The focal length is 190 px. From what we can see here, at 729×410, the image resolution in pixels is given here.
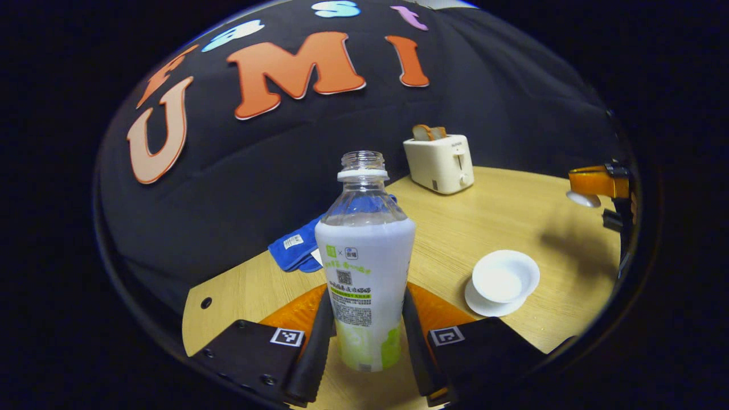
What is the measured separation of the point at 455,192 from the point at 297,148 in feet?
1.459

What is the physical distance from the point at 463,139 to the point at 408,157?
193 mm

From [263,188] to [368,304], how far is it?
44.0 cm

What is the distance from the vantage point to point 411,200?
48.5 centimetres

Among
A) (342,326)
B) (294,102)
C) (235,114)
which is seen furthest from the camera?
(294,102)

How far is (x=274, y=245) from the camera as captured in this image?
0.438 metres

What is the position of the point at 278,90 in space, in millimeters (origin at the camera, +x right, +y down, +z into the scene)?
(-220, -345, 336)

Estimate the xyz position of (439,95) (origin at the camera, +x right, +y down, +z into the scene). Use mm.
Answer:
(275, -467, 507)

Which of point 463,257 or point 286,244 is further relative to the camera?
point 286,244

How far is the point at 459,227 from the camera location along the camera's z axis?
1.018 feet

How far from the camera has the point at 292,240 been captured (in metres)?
0.435

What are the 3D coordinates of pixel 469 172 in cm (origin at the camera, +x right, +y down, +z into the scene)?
(27.4, -10.7, 41.3)

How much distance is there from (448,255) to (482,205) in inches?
7.32

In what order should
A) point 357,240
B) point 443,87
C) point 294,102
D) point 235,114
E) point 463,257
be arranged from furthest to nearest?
point 443,87 → point 294,102 → point 235,114 → point 463,257 → point 357,240

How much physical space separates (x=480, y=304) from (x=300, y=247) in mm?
370

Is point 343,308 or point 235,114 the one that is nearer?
point 343,308

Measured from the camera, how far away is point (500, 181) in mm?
420

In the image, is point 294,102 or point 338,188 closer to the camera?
point 294,102

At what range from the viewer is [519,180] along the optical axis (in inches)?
15.14

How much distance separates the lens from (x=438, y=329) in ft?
0.207

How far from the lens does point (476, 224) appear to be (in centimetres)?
29.9

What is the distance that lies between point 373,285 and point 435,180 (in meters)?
0.421

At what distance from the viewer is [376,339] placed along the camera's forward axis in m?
0.097
